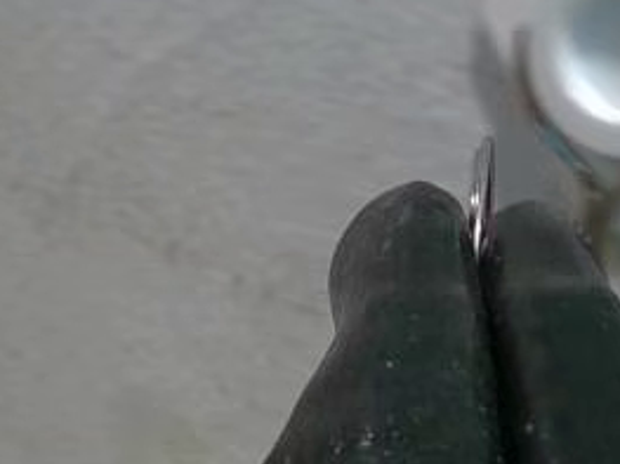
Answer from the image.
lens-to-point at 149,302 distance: 23 centimetres
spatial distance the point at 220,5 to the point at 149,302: 7 centimetres
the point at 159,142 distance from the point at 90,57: 3 centimetres
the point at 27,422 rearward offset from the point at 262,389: 8 centimetres
